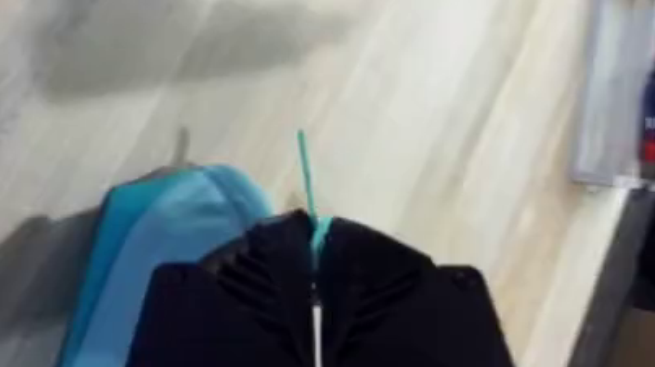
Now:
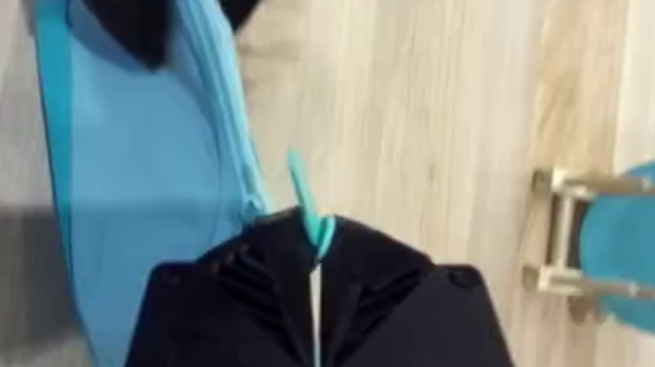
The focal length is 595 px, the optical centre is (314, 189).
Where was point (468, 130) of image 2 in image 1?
hidden
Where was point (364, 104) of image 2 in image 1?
hidden
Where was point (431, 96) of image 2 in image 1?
hidden
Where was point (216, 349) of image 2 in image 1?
on the gripper
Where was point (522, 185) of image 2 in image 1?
out of view
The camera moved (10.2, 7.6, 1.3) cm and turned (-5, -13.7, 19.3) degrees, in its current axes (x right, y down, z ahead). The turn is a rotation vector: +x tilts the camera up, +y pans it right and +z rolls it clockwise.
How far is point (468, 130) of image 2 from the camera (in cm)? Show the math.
Same point in image 1: hidden, so can't triangulate
Depth by eye ≈ 38.1 cm
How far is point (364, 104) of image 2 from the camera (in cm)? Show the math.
Same point in image 1: hidden, so can't triangulate
Depth by eye ≈ 34.2 cm
